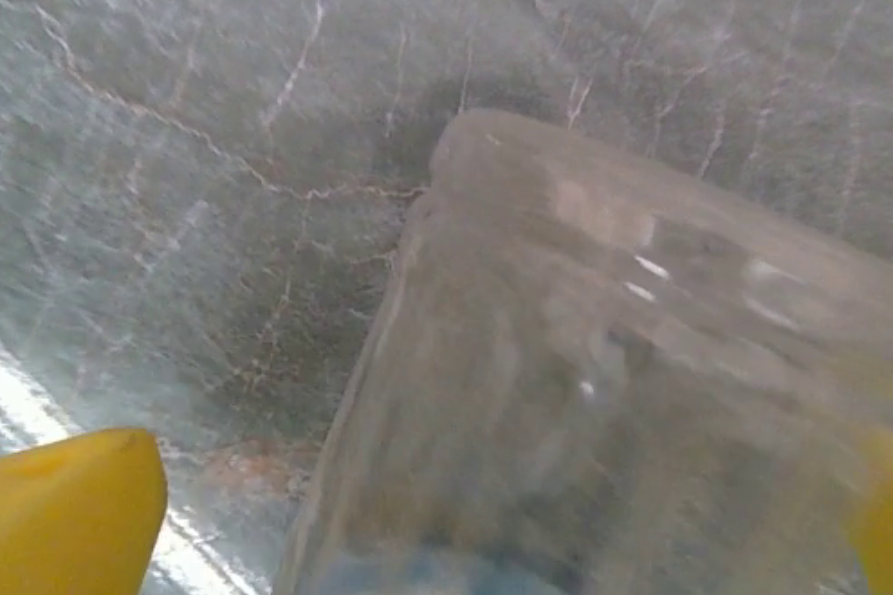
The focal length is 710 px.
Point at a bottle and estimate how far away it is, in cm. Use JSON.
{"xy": [626, 383], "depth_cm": 11.7}
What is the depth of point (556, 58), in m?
0.12
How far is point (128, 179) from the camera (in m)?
0.12
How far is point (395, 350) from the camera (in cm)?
11.9
